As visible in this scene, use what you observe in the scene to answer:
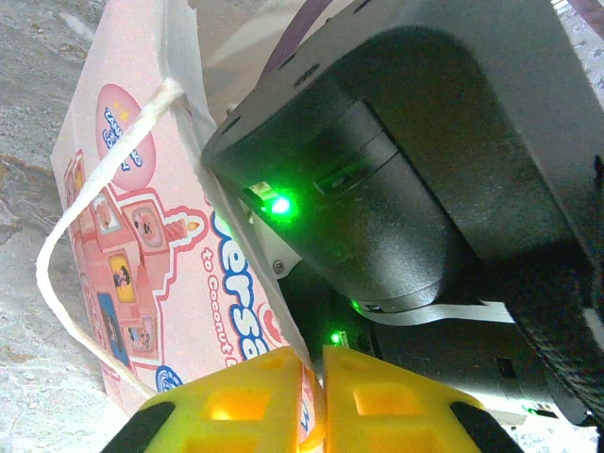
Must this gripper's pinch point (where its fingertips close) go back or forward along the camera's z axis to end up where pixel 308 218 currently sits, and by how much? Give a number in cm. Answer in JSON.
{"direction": "back", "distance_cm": 1.9}

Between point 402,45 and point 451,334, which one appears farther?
point 451,334

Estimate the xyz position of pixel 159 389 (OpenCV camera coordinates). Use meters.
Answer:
(-0.075, 0.083, 0.187)

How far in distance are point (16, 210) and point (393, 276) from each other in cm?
32.1

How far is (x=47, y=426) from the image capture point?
28.0 cm

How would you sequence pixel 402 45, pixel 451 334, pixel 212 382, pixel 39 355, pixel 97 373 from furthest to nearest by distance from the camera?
1. pixel 97 373
2. pixel 39 355
3. pixel 451 334
4. pixel 212 382
5. pixel 402 45

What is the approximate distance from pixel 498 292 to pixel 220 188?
6.2 centimetres

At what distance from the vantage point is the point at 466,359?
0.097 m

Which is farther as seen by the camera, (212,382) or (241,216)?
(241,216)

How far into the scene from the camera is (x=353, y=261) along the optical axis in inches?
3.09

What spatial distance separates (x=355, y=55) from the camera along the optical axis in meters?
0.052

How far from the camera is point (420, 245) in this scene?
7.2cm

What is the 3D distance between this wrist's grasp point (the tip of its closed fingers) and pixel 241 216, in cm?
4.2

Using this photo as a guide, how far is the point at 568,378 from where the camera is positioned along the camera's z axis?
0.069m

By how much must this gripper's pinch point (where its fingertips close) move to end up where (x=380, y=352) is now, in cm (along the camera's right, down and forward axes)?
(2.3, 0.6, 2.8)

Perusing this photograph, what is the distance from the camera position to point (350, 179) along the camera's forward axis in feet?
0.215

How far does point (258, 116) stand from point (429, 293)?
0.051m

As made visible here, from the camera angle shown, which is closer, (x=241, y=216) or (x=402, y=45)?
(x=402, y=45)

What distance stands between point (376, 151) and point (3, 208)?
0.328 m

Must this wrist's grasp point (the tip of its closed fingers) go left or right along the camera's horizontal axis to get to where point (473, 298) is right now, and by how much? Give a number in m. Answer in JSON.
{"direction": "right", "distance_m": 0.034}

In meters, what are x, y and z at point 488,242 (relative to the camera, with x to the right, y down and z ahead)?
(0.032, 0.003, 0.065)

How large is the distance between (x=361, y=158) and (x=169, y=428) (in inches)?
2.06

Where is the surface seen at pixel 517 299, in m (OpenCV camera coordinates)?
(0.038, 0.013, 0.066)

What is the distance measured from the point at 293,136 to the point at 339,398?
0.150 ft

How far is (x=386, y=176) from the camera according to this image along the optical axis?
64mm

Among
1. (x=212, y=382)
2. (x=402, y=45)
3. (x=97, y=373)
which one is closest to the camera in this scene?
(x=402, y=45)

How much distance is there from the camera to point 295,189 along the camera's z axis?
6.9 centimetres
